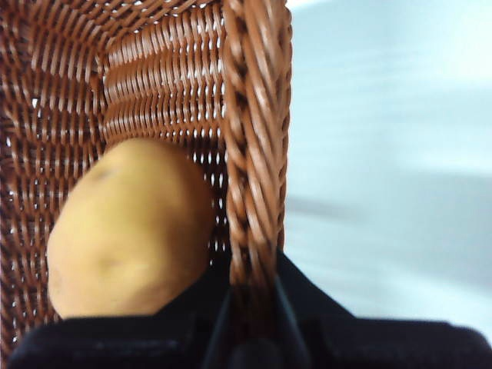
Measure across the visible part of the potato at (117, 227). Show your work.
Physical size ≈ 6.5 cm
Opposite edges: (52, 230), (212, 224)
Size in the image = sqrt((212 - 52)^2 + (230 - 224)^2) = 160 px
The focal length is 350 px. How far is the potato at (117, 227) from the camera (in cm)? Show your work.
Depth = focal length * physical size / size in the image = 350 * 6.5 / 160 = 14.2 cm
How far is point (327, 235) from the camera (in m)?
0.27
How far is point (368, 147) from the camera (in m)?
0.27
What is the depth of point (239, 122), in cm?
9.7
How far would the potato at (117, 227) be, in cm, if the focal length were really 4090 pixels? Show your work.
Depth = focal length * physical size / size in the image = 4090 * 6.5 / 160 = 166.2 cm
